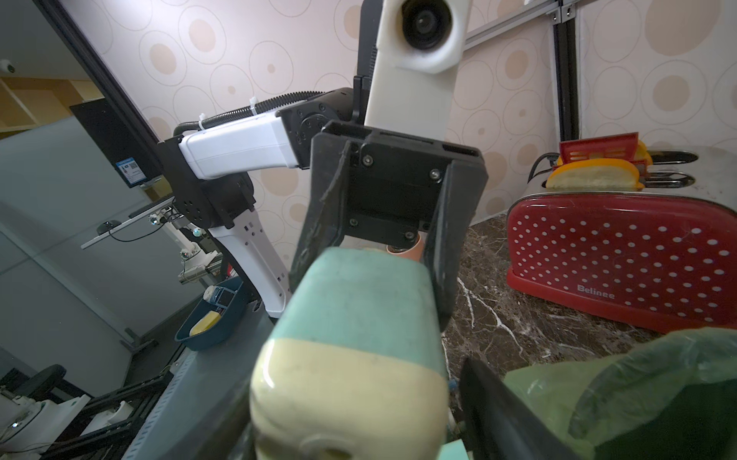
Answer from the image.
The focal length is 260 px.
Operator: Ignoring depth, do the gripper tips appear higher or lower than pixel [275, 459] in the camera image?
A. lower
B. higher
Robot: B
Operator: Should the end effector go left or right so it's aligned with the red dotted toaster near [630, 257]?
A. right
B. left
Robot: A
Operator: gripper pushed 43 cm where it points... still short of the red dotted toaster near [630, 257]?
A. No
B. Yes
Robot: A
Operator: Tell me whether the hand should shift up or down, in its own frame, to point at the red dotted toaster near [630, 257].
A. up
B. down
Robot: B
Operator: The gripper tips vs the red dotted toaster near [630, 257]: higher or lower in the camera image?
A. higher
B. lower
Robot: B
